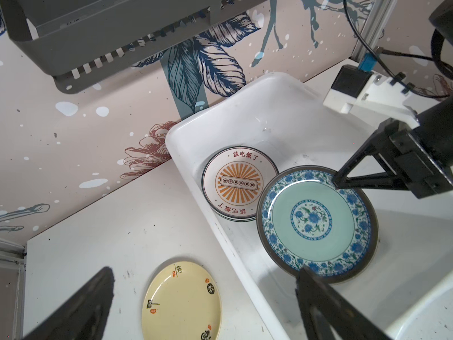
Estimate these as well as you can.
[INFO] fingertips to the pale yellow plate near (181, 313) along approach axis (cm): 15
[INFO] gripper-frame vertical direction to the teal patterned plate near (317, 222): down
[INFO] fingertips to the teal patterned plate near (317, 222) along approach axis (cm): 15
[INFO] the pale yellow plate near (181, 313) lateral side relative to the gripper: left
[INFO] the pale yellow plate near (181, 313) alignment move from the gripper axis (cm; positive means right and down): [-4, 31]
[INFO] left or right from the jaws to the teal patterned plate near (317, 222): right
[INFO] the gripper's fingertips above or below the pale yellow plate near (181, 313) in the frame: above
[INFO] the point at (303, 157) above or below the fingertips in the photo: above
